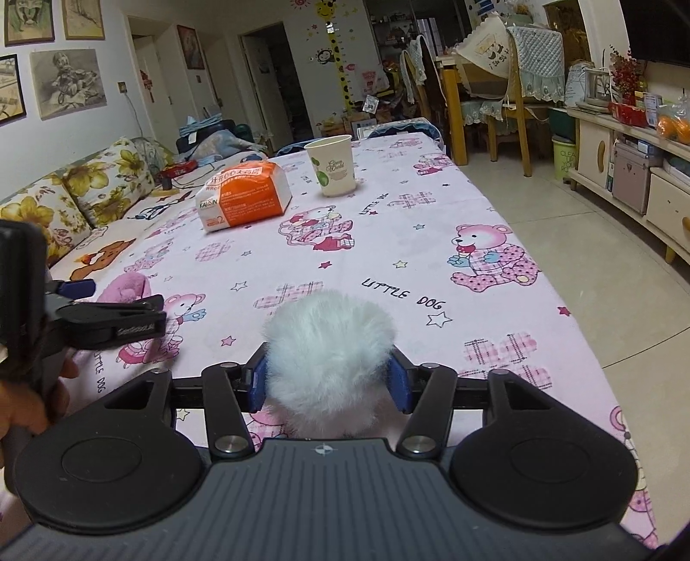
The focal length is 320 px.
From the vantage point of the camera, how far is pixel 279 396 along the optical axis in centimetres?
11.2

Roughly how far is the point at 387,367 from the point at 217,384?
0.061 m

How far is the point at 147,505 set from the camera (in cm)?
3.7

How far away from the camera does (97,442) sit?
4.8cm

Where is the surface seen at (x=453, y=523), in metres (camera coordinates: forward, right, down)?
(0.036, 0.019, 0.037)

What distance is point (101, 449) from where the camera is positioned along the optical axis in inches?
1.82

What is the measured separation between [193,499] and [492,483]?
5.0 centimetres

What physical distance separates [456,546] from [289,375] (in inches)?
3.41

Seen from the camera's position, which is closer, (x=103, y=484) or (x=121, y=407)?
(x=103, y=484)

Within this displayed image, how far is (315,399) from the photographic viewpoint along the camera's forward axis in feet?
0.353

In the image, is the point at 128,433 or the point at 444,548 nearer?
the point at 444,548

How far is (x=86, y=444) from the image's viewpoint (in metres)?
0.046

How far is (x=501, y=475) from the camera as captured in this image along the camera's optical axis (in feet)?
0.144

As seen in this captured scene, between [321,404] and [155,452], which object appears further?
[321,404]

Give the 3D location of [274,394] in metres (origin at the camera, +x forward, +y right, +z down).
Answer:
(0.113, -0.019, 0.042)

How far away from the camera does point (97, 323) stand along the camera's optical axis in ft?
0.486

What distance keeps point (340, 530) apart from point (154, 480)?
32 mm
